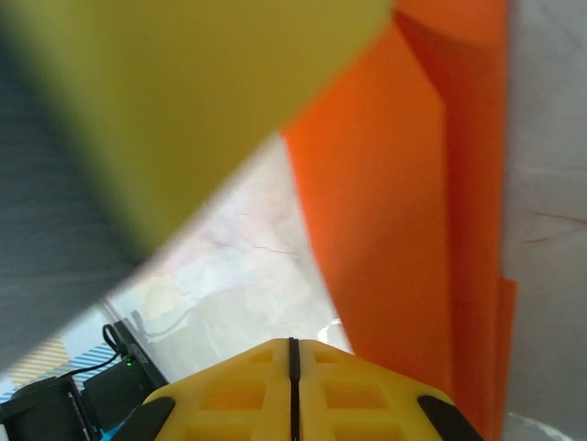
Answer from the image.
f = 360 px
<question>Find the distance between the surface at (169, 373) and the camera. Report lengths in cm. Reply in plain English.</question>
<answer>From the viewpoint of this photo, the surface at (169, 373) is 34.8 cm away.</answer>
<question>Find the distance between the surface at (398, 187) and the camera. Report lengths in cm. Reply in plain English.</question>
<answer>From the viewpoint of this photo, the surface at (398, 187) is 6.9 cm away.</answer>
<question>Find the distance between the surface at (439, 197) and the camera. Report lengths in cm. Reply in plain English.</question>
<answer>From the viewpoint of this photo, the surface at (439, 197) is 6.3 cm away.</answer>
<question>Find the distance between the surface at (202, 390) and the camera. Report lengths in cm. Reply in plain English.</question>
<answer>From the viewpoint of this photo, the surface at (202, 390) is 6.5 cm away.</answer>
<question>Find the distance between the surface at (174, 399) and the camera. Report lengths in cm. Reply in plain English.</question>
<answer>From the viewpoint of this photo, the surface at (174, 399) is 6.2 cm away.</answer>
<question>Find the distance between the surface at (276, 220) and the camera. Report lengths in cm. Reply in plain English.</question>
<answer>From the viewpoint of this photo, the surface at (276, 220) is 11.3 cm away.</answer>
